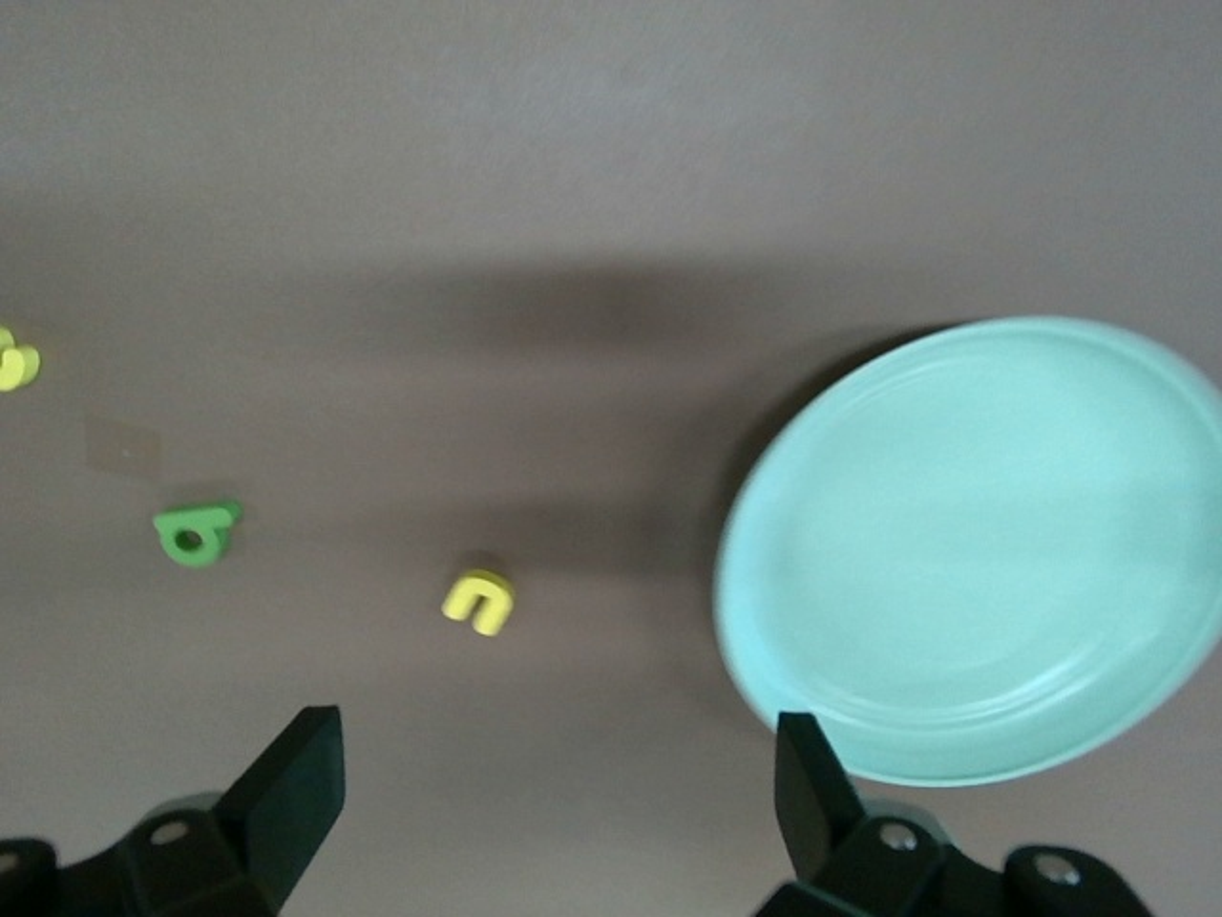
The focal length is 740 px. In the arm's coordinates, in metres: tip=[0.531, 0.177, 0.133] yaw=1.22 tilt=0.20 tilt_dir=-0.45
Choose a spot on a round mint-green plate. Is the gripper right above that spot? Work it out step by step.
Round mint-green plate: at (969, 562)
Spot straight below the gripper: (592, 501)
Gap right in the image ≈ 0.154 m
Gap up in the image ≈ -0.027 m
Image right, in the arm's axes = (cos(yaw), sin(yaw)) = (cos(1.22), sin(1.22)) = (0.344, 0.939)
Image up, in the arm's axes = (-sin(yaw), cos(yaw)) = (-0.939, 0.344)
Move = gap right · image right + gap up · image up = 0.154 · (0.344, 0.939) + (-0.027) · (-0.939, 0.344) = (0.078, 0.135) m
Goal = tip + move = (0.531, 0.177) + (0.078, 0.135) = (0.609, 0.312) m
Distance to move = √(0.078² + 0.135²) = 0.156 m
Lined up (within 0.02 m)? 0.156 ≥ 0.02, so no
